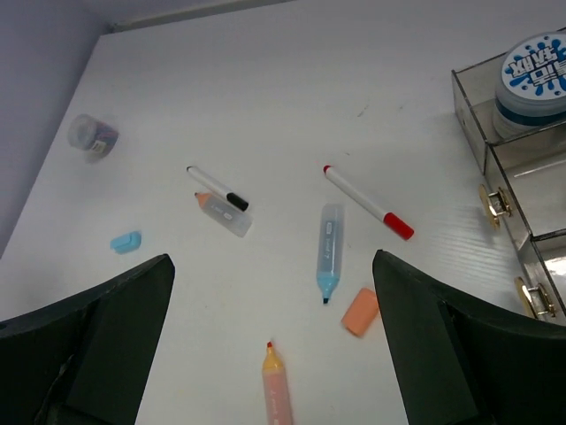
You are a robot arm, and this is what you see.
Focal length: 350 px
the red-capped pen near 367,202 vs the blue-lidded jar near 535,72 farther: the red-capped pen
the blue stick near 329,251 width across: 2.3 centimetres
the pink-orange stick near 275,390 camera range: 34.0 centimetres
the organiser tray near 469,106 distance from lens: 28.3 centimetres
